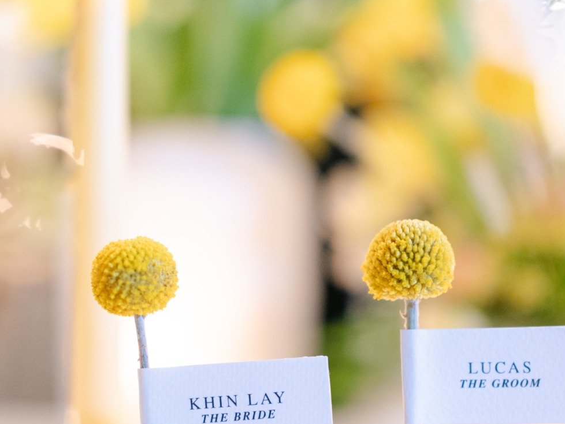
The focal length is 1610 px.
Of the lit taper candle @ 99,180 and the rectangular place card @ 237,412, the one nearer the lens is the rectangular place card.
Measured point to point, the lit taper candle @ 99,180 and the rectangular place card @ 237,412 are 12.4 centimetres apart.
